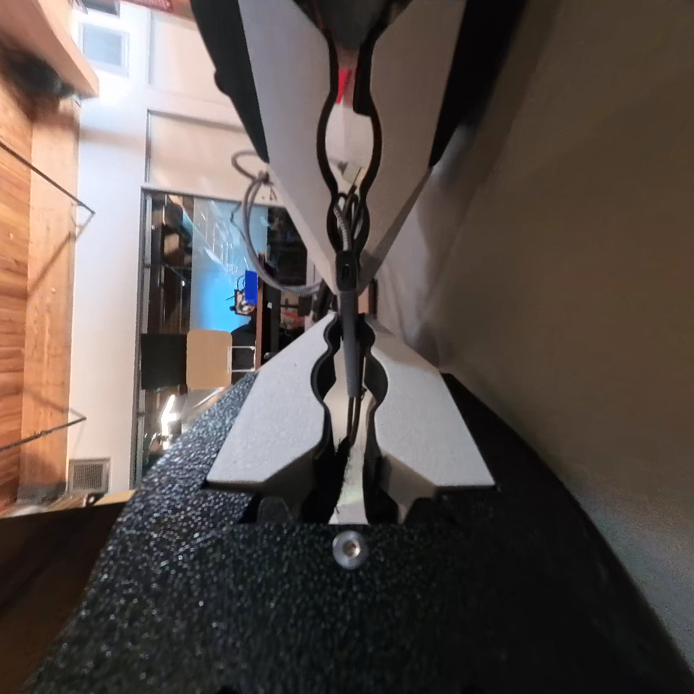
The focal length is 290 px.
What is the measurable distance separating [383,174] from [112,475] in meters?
4.66

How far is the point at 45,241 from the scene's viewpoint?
127.41 inches

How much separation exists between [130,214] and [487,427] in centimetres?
466.2

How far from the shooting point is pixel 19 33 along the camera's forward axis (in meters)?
2.73

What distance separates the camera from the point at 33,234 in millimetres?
3204

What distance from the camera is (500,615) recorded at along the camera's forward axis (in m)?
0.04

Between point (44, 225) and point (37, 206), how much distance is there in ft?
0.67

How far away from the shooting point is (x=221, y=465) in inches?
2.64

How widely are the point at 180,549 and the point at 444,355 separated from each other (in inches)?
4.04

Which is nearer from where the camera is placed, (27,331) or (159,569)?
(159,569)

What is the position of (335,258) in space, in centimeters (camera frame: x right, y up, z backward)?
(-0.5, 3.9, -12.8)

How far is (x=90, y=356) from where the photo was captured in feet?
11.23

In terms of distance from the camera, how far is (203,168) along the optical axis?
3.77 metres

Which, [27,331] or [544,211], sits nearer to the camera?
[544,211]

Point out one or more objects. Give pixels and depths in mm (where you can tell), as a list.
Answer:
- wood-panelled wall [22,300]: 3148 mm
- glass partition [210,300]
- slim grey hub [351,360]: 136 mm

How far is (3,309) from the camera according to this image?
2.93 metres

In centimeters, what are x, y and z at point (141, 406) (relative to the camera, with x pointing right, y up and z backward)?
(-257.6, -74.1, -364.9)

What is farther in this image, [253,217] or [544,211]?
[253,217]
